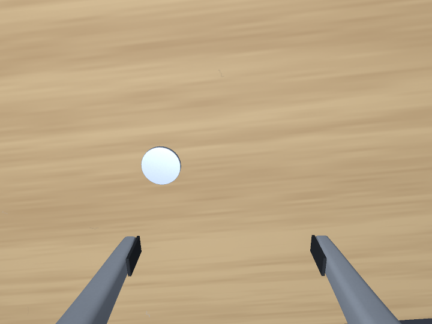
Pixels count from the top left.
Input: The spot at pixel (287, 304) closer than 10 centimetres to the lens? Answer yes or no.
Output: No.
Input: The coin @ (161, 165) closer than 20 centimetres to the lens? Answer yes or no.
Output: Yes.
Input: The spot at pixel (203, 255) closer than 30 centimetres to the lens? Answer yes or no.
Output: Yes.
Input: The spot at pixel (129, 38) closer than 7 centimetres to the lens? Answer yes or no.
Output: No.
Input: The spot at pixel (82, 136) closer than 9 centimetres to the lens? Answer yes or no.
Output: No.
